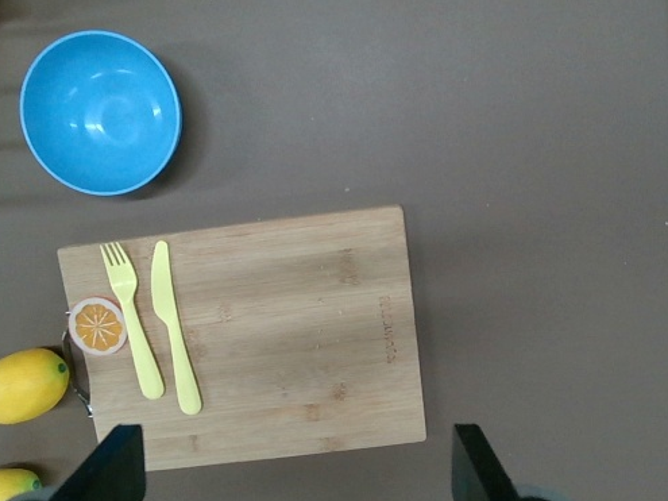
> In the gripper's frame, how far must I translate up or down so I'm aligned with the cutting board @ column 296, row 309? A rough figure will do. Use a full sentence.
The up/down offset of the cutting board @ column 296, row 309 from the tool axis, in the tool frame, is 4 cm down.
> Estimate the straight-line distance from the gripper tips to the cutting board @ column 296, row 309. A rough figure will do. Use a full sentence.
From the fingertips, the distance to the cutting board @ column 296, row 309 comes to 34 cm.
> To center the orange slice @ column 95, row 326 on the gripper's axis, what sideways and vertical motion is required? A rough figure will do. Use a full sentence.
In the tool frame, pointing the fingers straight at the orange slice @ column 95, row 326 calls for a shift of 22 cm to the left and 5 cm down.
